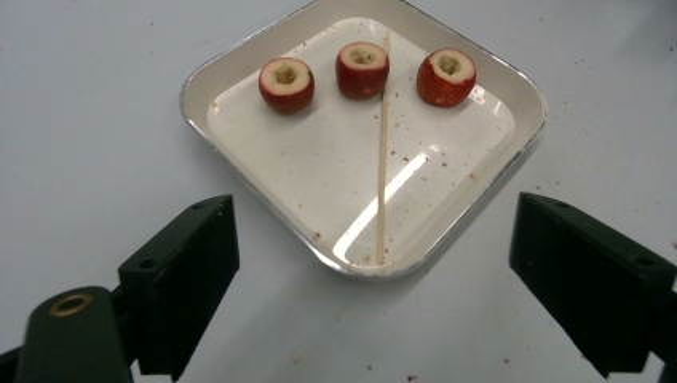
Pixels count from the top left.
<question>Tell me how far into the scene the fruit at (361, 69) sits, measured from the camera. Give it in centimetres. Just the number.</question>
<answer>17.8</answer>
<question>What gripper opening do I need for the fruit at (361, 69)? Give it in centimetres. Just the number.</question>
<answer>2.8</answer>
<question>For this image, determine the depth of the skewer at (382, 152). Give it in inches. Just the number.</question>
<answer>7.1</answer>
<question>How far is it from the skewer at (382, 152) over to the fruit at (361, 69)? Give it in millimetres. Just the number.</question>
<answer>44</answer>
